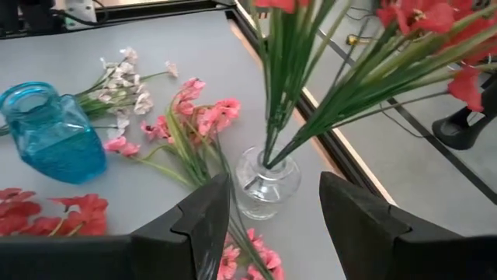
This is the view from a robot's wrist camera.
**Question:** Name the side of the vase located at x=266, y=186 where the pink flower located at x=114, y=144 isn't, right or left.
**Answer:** Right

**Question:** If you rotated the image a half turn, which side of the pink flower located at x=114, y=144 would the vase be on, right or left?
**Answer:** Left

